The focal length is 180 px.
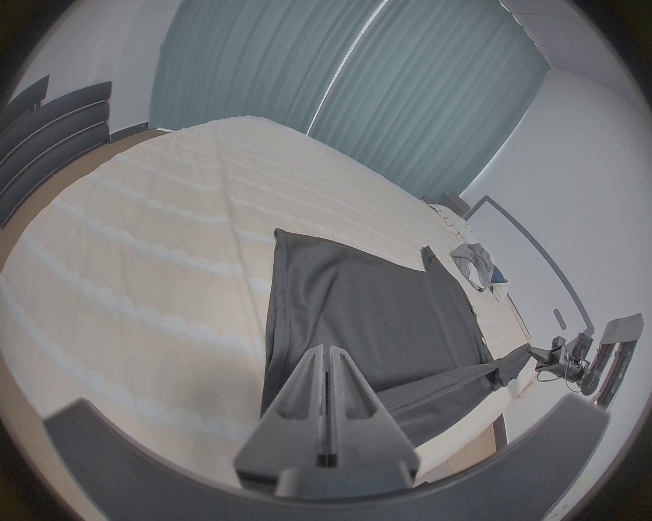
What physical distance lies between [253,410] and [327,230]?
0.300 m

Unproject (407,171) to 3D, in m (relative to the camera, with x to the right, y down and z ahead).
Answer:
(0.806, -0.880, 1.516)

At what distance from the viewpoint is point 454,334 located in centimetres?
32.1

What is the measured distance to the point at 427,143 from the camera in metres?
1.297

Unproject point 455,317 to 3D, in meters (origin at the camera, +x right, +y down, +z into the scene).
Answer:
(0.329, 0.143, 0.371)

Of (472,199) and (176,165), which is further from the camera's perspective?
(472,199)

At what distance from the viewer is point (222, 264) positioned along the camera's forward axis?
0.189 meters

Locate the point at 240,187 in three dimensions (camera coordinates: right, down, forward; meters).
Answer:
(-0.164, -0.143, 0.307)

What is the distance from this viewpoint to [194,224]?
0.206m

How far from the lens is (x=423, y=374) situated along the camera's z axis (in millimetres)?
214

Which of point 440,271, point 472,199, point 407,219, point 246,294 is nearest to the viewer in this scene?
point 246,294

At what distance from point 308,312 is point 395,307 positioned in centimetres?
16.1

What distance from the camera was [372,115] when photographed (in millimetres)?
1180

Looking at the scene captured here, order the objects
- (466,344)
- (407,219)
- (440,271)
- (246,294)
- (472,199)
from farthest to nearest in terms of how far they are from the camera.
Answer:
1. (472,199)
2. (407,219)
3. (440,271)
4. (466,344)
5. (246,294)

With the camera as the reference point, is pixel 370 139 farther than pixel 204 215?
Yes

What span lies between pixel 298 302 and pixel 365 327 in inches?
3.86

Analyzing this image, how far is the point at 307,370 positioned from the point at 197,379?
0.377ft

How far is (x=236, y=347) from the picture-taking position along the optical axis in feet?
0.468

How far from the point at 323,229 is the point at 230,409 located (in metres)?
0.305

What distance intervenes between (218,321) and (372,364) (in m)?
0.179

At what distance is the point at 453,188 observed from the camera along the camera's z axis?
1.603m

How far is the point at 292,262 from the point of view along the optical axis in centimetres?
23.4

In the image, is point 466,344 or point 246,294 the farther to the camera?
point 466,344
